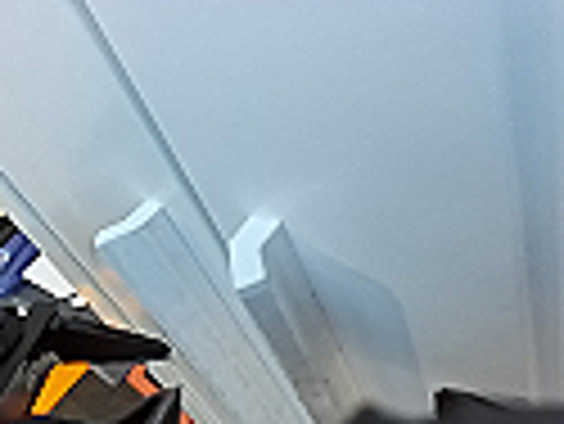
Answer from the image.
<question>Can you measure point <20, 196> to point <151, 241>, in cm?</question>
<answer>27.0 cm</answer>
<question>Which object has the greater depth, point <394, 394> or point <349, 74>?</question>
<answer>point <394, 394></answer>
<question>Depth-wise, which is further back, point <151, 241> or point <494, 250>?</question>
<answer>point <151, 241></answer>
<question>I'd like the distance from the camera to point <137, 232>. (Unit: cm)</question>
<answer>18.1 cm</answer>
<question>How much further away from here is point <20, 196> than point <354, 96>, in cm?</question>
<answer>27.5 cm</answer>
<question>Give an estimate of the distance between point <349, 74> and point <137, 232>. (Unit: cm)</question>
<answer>13.0 cm</answer>
